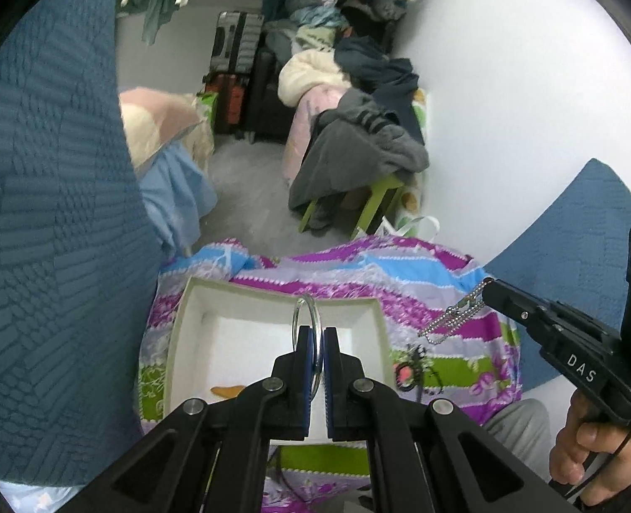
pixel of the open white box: (178, 345)
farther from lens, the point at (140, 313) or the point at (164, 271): point at (164, 271)
